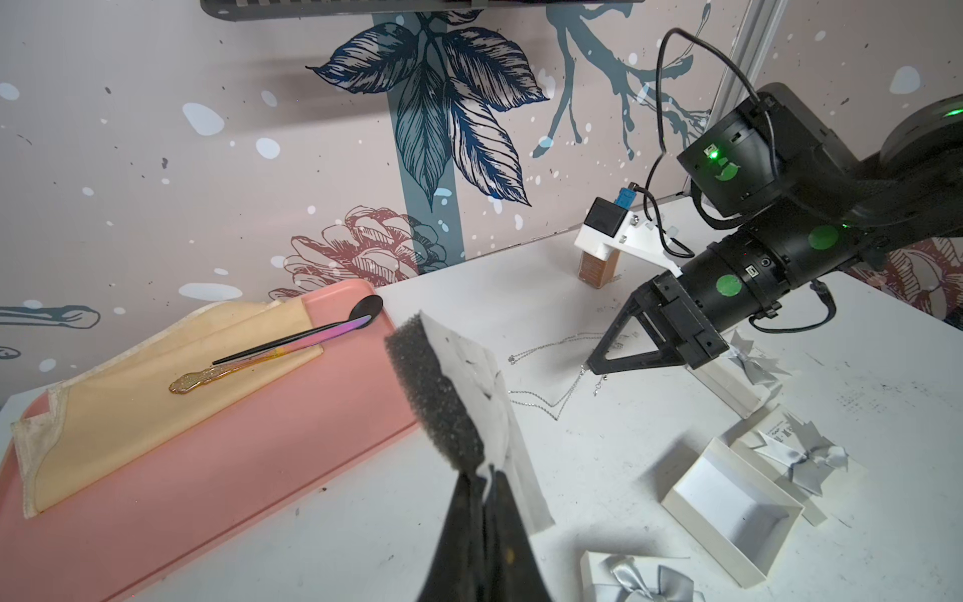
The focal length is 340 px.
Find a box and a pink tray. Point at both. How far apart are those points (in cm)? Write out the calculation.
Box: pixel (730, 506), depth ≈ 29.6 cm
Pink tray: pixel (132, 528), depth ≈ 28.7 cm
Difference across the image ≈ 51.6 cm
Depth difference = 29.6 - 28.7 = 0.9 cm
Straight-line distance = sqrt(difference across the image^2 + depth difference^2) = sqrt(51.6^2 + 0.9^2) = 51.6 cm
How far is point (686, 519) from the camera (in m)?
0.278
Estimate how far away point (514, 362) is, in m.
0.415
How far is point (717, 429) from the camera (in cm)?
34.8
